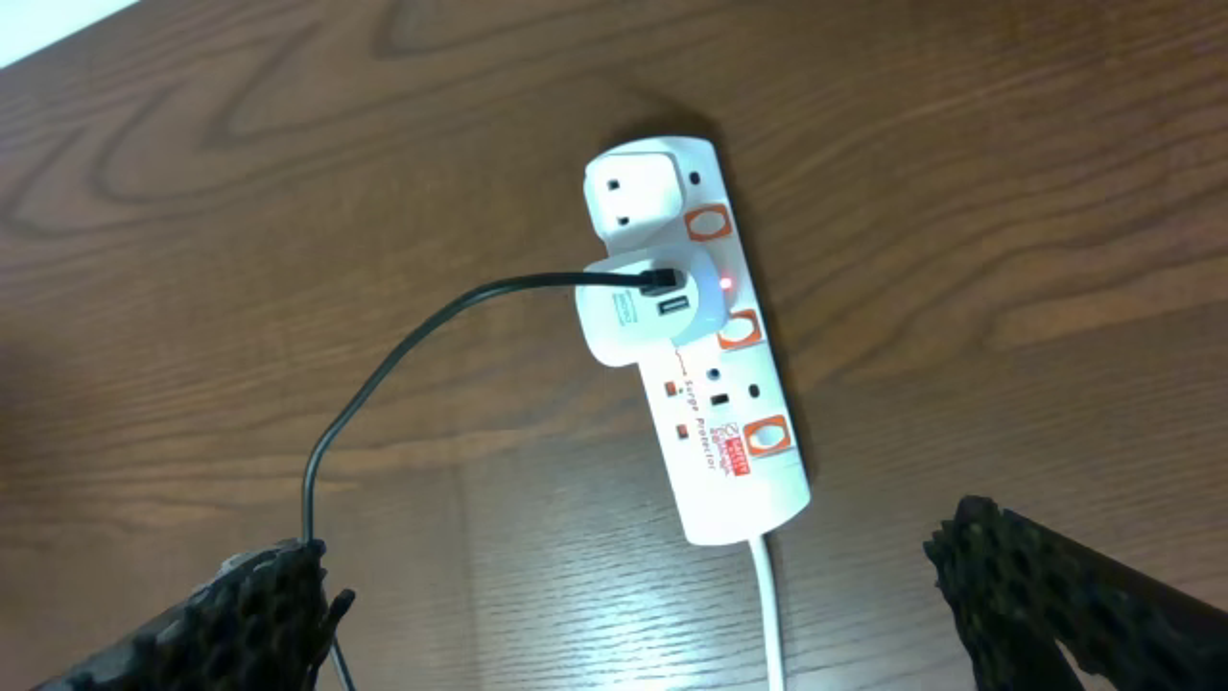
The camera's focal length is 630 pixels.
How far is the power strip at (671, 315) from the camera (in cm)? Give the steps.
Actual size ≈ 20.5 cm
Edge pixels: (622, 146), (736, 541)
Size in the image = √((736 − 622)² + (541 − 146)²) = 411 px
Depth = focal length × actual size / size in the image = 630 × 20.5 / 411 = 31.4 cm
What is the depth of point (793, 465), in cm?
30.8
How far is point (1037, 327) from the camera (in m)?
0.298
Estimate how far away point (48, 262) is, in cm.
44.7
